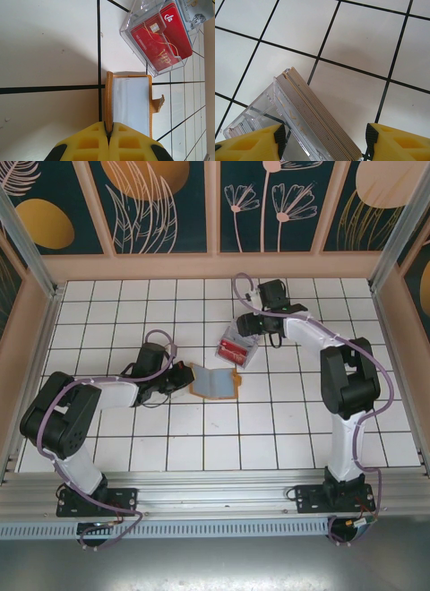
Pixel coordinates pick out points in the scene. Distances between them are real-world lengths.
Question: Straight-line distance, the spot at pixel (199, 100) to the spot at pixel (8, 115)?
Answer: Just about 21.8 in.

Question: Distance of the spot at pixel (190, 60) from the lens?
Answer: Estimated at 15.7 in.

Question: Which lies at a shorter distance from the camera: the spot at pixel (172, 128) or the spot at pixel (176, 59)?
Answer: Going with the spot at pixel (176, 59).

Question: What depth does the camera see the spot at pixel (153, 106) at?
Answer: I'd say 8.2 in.

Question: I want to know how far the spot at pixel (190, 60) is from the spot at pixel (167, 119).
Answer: ~9.1 in

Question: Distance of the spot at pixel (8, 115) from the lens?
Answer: Roughly 3.3 in.

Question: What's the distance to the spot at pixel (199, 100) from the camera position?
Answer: The camera is 18.6 in from the spot at pixel (199, 100).

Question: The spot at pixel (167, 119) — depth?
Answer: It's about 10.5 in away.

